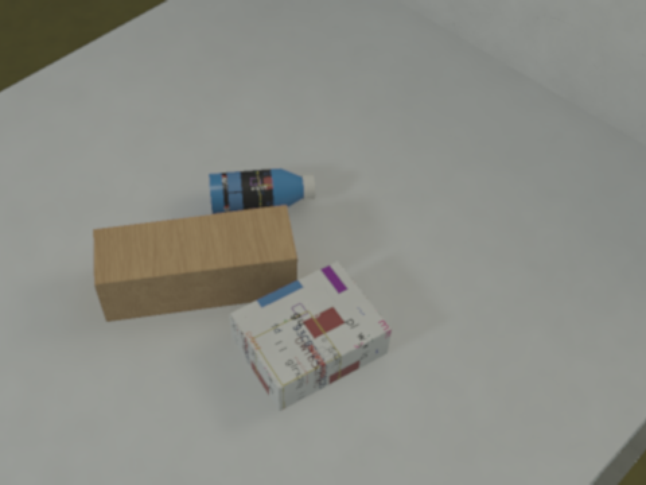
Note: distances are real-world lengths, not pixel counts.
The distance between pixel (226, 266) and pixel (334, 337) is 5.3 in.
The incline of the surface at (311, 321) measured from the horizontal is 0°.
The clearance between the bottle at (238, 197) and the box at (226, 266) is 1.6 in.
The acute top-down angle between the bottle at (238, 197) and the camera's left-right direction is 7°.
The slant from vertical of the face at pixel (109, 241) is 90°.
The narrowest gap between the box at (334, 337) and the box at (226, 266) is 0.4 in.
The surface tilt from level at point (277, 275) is 90°.
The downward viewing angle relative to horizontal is 52°.
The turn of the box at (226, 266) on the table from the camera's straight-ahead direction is 77°.
